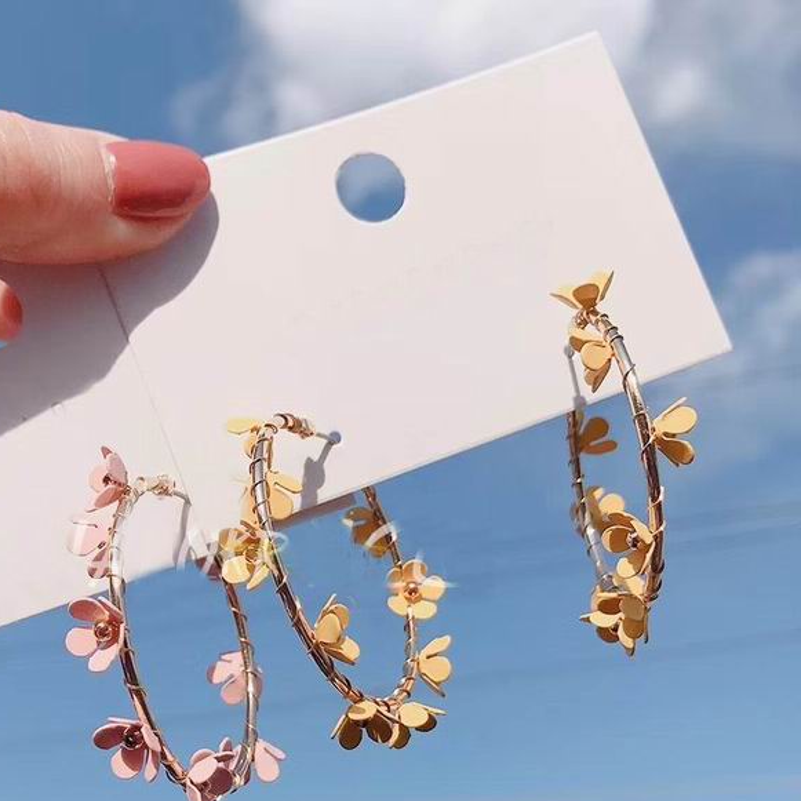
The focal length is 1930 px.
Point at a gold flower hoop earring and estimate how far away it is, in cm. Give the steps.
Location: (608, 509)
Edge pixels: (600, 272), (633, 652)
Size in the image = sqrt((633 - 600)^2 + (652 - 272)^2) = 381 px
Real size ≈ 4.7 cm
Depth = focal length * real size / size in the image = 1930 * 4.7 / 381 = 23.8 cm
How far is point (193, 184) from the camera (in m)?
0.248
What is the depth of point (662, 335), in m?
0.249
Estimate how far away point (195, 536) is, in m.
0.245
